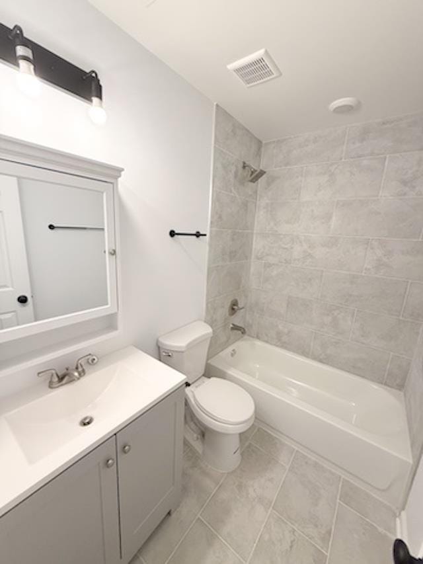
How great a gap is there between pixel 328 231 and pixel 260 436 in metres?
1.75

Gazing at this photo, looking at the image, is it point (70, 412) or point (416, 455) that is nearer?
point (70, 412)

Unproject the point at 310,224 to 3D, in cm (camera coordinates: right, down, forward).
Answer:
(87, -51, 205)

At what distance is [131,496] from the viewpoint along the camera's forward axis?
953mm

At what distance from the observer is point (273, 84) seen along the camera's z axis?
1.36 meters

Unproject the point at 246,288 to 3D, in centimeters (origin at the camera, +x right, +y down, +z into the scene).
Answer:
(37, 7, 246)

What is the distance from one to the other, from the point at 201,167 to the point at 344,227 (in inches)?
48.9

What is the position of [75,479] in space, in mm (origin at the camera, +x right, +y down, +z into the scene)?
(-428, 618, 727)

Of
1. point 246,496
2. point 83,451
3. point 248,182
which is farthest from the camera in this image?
point 248,182

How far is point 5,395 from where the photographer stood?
36.1 inches

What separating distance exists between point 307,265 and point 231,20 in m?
1.67

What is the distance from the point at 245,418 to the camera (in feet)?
4.61

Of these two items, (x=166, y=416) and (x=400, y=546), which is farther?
(x=166, y=416)

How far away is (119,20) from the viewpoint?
1024mm

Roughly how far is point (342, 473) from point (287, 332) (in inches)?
43.2

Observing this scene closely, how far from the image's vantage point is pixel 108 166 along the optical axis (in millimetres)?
999

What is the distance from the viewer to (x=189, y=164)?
1523 mm

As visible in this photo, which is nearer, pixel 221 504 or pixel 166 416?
pixel 166 416

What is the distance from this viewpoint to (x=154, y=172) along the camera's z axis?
132 centimetres

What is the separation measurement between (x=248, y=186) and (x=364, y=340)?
5.44 feet

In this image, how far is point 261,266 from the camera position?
237 centimetres

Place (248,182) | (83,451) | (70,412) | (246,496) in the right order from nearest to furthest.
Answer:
(83,451), (70,412), (246,496), (248,182)

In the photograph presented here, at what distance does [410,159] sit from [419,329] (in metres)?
1.21
